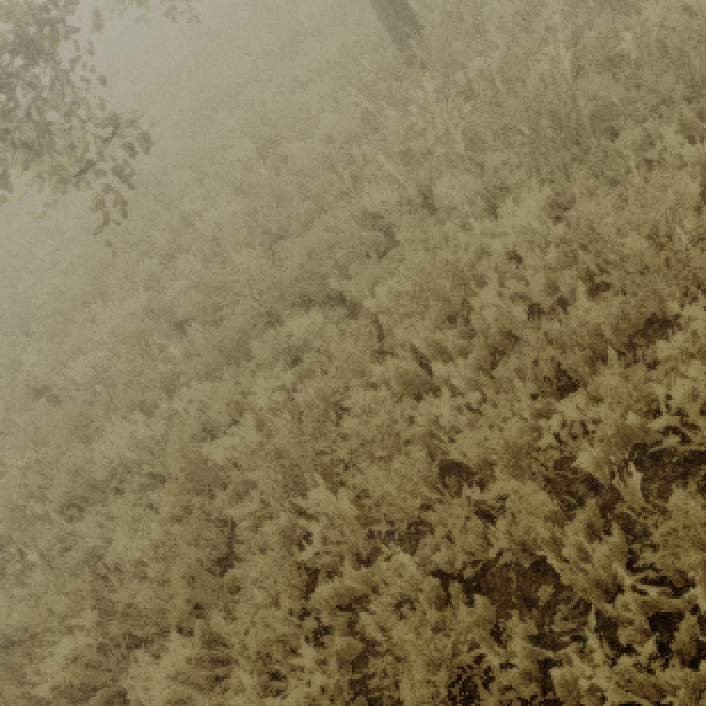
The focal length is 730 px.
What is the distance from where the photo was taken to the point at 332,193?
7644 mm

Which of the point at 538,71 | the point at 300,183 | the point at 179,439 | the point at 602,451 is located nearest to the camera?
the point at 602,451

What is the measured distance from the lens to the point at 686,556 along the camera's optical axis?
374 cm

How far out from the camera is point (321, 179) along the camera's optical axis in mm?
8105

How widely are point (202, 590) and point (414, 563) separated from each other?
5.85 ft

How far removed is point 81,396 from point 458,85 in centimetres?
546

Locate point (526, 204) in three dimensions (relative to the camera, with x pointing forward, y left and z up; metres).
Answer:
(5.54, -1.35, 1.14)

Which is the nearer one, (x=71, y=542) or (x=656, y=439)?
(x=656, y=439)

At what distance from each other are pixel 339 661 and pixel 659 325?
3020 mm

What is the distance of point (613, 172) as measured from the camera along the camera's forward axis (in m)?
5.99

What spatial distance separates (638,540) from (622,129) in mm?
3794

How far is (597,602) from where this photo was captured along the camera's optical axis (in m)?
3.79

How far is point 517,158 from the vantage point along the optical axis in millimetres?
6332

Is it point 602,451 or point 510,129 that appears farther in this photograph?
point 510,129

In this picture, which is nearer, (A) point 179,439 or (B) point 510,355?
(B) point 510,355

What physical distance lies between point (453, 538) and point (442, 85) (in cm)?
583

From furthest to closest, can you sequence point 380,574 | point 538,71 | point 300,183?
point 300,183 → point 538,71 → point 380,574

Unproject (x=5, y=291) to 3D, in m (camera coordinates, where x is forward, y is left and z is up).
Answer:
(13.33, 5.96, 1.06)

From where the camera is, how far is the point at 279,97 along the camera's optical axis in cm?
1126

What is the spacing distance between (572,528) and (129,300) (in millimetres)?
6497

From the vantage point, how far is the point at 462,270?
6034mm

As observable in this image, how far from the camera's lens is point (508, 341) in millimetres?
5463

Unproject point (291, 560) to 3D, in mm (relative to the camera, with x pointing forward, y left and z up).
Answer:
(4971, 399, -1409)
